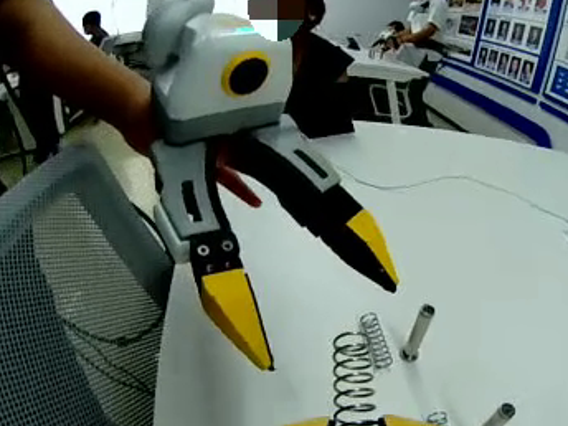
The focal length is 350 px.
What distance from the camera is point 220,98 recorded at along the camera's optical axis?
0.174m

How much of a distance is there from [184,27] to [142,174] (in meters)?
2.388

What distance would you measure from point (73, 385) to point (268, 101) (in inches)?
9.77

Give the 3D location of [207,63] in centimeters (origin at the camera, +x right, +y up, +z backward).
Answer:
(-4.0, 7.2, -15.5)

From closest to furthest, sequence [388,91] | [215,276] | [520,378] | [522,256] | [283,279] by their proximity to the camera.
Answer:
1. [215,276]
2. [520,378]
3. [283,279]
4. [522,256]
5. [388,91]

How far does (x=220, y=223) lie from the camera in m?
0.173

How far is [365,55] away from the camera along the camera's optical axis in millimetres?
2608

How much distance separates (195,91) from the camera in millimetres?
164

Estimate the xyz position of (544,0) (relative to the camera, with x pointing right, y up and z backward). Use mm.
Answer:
(2038, 1961, -1952)

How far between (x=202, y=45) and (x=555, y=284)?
1.495 feet

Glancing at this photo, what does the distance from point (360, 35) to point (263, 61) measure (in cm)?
445.4

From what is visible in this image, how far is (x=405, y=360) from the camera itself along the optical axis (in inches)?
10.23

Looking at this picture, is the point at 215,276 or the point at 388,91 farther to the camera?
the point at 388,91

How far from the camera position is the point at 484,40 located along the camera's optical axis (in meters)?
2.917

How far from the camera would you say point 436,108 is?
13.629ft

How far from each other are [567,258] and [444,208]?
0.689 ft

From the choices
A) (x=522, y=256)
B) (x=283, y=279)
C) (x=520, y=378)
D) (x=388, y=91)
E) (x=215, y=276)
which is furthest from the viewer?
(x=388, y=91)

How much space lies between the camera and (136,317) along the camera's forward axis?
1.024 ft

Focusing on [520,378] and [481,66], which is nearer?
[520,378]

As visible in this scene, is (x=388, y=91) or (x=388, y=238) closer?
(x=388, y=238)

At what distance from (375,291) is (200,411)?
0.667ft

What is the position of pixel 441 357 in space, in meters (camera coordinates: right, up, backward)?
(0.133, -0.125, -0.259)

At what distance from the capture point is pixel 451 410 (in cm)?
21.4
